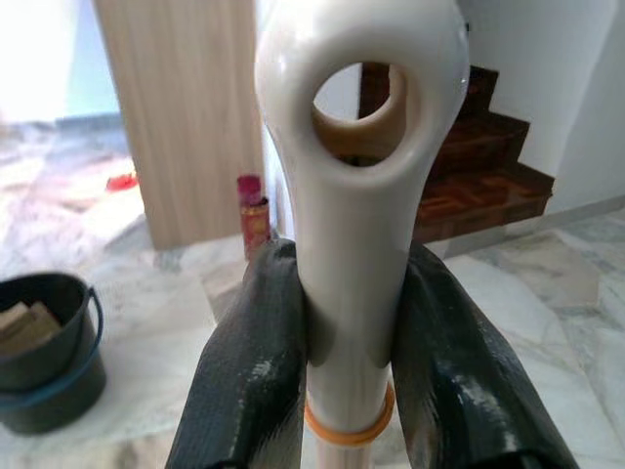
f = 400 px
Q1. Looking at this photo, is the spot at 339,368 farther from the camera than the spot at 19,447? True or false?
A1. false

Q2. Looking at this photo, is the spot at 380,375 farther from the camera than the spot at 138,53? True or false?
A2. false

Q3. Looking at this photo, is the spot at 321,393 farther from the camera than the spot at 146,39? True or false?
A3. false

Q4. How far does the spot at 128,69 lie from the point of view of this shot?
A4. The camera's distance to the spot at 128,69 comes out to 109.3 centimetres.

